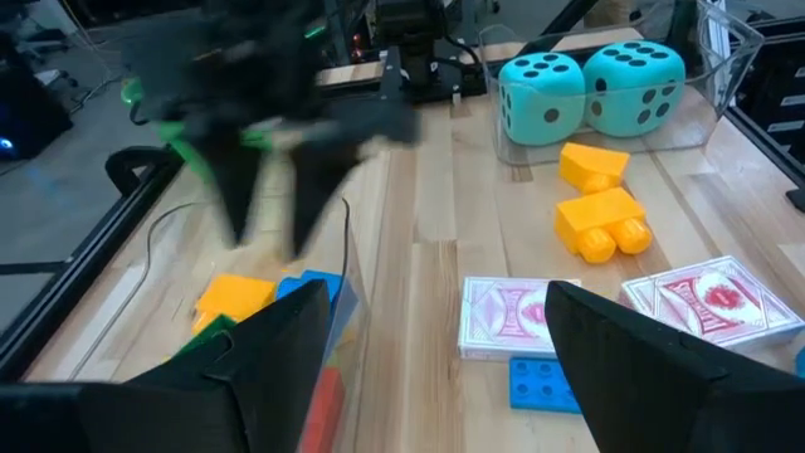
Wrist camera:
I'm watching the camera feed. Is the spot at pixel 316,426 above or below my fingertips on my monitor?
below

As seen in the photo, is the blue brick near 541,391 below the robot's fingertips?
yes

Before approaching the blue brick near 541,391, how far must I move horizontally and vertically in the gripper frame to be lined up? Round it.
right: 8cm / down: 14cm

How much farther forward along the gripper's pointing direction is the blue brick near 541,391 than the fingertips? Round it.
about 12cm

